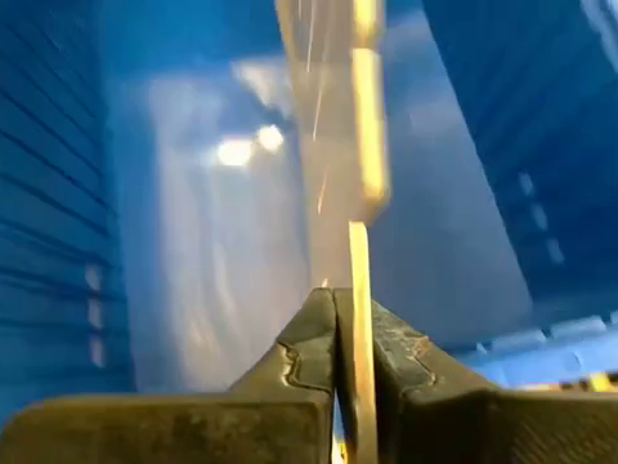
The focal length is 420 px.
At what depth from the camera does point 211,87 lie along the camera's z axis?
416mm

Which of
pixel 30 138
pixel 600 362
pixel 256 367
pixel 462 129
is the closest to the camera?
pixel 256 367

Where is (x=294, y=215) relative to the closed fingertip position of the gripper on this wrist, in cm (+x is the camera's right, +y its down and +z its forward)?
(-2.1, -3.3, 26.5)

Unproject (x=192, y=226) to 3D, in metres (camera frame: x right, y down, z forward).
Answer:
(-0.108, -0.005, 0.381)

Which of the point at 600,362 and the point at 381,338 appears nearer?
the point at 381,338

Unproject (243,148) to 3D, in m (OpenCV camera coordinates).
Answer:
(-0.062, -0.079, 0.396)

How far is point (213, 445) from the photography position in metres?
0.04

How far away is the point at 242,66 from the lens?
0.42 meters

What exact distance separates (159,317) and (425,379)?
0.34m

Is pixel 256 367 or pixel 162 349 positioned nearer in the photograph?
pixel 256 367

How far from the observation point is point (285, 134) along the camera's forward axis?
1.296 ft

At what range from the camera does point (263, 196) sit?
38.2 centimetres

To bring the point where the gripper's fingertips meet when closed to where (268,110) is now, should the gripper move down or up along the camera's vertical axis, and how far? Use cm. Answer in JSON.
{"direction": "up", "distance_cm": 13.7}

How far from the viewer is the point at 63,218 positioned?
0.31 meters

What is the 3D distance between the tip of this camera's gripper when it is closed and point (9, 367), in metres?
0.22

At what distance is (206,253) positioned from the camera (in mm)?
373

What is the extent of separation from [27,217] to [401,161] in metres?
0.31

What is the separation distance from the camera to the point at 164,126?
1.340ft

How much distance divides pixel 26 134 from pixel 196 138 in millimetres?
149

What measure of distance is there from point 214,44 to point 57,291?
0.28 m

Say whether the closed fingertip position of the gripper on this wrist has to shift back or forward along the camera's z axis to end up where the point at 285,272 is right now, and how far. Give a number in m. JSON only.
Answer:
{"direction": "forward", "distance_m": 0.254}

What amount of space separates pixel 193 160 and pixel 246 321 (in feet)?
0.53

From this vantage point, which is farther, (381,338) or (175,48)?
(175,48)

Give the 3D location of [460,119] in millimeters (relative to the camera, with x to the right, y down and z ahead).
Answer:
(142, -106, 397)

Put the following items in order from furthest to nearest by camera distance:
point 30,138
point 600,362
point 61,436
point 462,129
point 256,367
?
point 462,129, point 30,138, point 600,362, point 256,367, point 61,436

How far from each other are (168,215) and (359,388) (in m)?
0.35

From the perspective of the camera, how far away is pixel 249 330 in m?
0.35
